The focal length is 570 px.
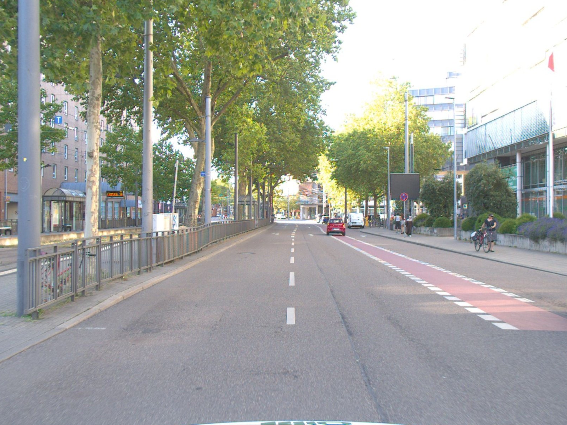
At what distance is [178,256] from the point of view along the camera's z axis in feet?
59.3

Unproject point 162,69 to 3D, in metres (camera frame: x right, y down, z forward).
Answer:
(-2.83, -3.17, 13.30)

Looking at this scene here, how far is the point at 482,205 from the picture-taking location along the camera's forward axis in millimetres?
33454

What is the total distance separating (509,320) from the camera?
342 inches

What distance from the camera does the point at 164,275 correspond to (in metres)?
13.5

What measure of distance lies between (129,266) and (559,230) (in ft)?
57.2

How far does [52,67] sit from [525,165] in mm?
47243

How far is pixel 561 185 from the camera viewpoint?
42.9 metres

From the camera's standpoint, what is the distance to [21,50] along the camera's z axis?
8377 millimetres

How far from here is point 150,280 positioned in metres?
12.3

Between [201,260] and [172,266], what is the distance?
107 inches

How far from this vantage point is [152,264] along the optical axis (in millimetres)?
14670

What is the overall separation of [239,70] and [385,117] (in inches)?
2670

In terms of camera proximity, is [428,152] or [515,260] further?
[428,152]

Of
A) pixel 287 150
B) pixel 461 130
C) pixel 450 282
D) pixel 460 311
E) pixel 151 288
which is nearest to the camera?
pixel 460 311

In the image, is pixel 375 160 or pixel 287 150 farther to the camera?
pixel 375 160

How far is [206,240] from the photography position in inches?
945

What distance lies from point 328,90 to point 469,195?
10676mm

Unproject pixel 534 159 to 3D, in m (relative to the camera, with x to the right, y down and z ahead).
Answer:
(21.06, -4.22, 48.31)

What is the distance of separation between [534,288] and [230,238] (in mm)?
20900

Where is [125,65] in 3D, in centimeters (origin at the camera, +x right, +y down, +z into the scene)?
(-334, -297, 1204)

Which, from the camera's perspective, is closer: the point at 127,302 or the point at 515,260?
the point at 127,302

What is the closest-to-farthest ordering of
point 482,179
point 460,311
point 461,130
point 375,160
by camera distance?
point 460,311 → point 482,179 → point 461,130 → point 375,160
